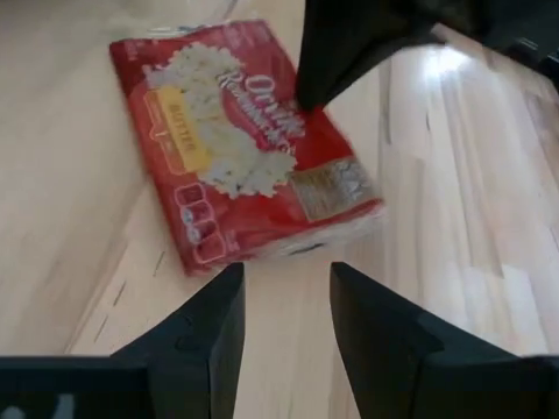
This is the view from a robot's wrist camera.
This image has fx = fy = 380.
Input: Tell me how far it is between the surface at (504, 160) and the surface at (297, 25). Roughly is fine.
Output: roughly 213 mm
Input: Can you tell how far the surface at (396, 213) is from the camera? Roughly is fine.
Output: It's 245 mm away.
Input: Please tell me the depth of the surface at (504, 160) as seen from the camera. Roughly is fine.
Output: About 333 mm.
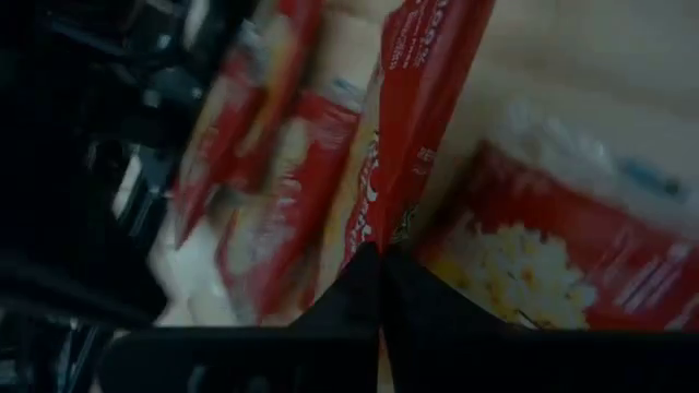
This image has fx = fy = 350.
Input: Tell me how far it is between the surface at (295, 107) and the surface at (428, 281). Roughly is fine.
Output: roughly 215 mm
Input: Can you tell how far the surface at (428, 281) is from the camera? Roughly is fine.
Output: It's 79 mm away.
Input: Please tell me the depth of the surface at (640, 276) as seen from the camera. Roughly is fine.
Output: About 104 mm.
